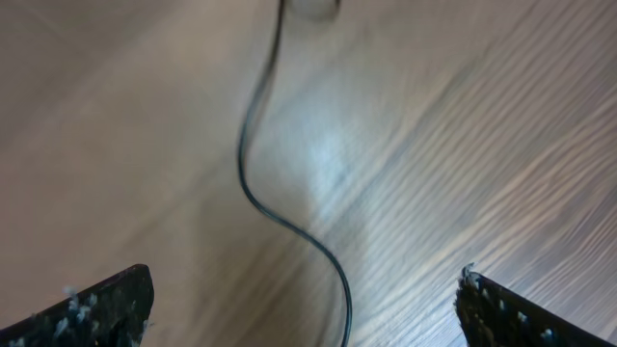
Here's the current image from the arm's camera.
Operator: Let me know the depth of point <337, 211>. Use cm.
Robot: 31.2
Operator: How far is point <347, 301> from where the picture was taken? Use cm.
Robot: 30.6
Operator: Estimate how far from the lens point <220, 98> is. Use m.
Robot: 0.320
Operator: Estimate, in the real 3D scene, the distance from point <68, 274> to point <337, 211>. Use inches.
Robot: 10.8
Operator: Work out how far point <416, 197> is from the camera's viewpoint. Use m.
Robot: 0.313
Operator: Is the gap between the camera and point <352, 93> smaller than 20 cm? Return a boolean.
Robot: false
